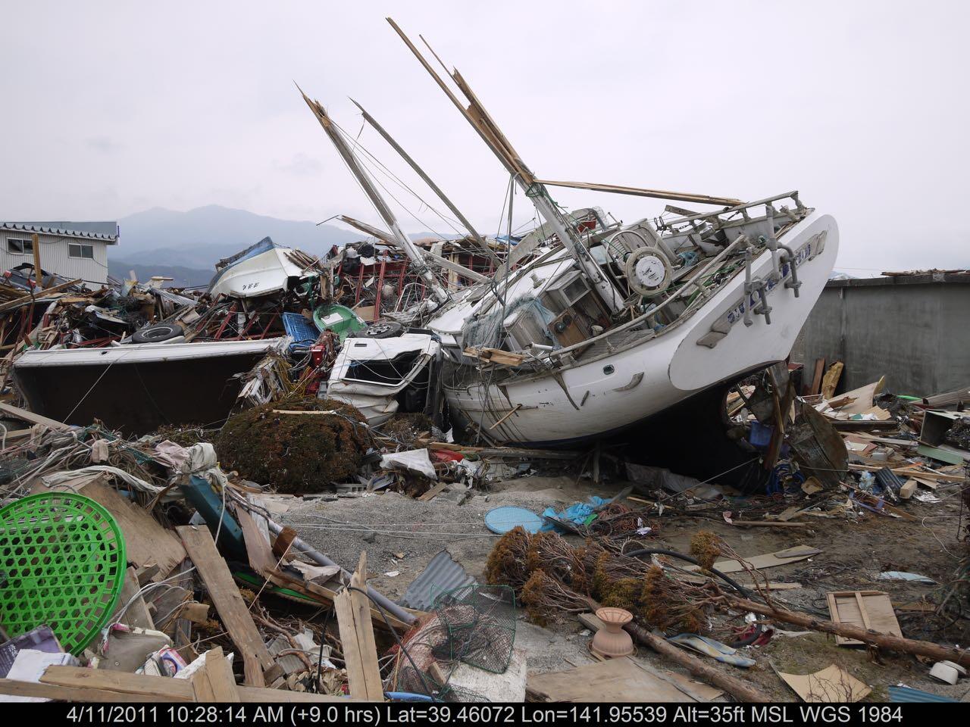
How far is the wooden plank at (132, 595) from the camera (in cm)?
300.0
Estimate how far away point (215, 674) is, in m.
2.475
